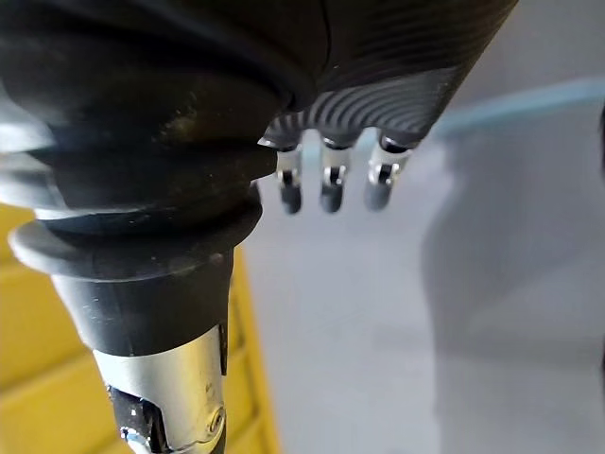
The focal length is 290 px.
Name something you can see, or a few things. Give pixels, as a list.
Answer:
- grey wall (426, 330)

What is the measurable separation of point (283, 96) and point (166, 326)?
61 millimetres

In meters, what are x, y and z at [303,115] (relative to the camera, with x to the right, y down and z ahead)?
(0.003, -0.041, 0.095)

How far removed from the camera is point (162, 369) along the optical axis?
0.07 m

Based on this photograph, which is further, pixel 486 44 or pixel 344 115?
pixel 344 115

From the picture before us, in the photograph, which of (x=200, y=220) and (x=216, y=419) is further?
(x=216, y=419)

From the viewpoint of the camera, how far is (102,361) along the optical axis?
0.07 metres

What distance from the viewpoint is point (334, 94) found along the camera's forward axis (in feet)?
0.27

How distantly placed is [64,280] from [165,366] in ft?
0.10

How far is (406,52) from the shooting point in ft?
0.22

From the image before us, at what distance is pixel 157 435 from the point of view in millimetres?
81

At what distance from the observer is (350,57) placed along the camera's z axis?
67 millimetres

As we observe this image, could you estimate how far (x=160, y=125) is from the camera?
4.7cm

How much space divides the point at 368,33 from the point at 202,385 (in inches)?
3.86

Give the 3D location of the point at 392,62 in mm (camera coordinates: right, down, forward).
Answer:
(24, -43, 70)

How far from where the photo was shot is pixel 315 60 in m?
0.06

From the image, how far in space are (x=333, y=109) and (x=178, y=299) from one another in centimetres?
7.2
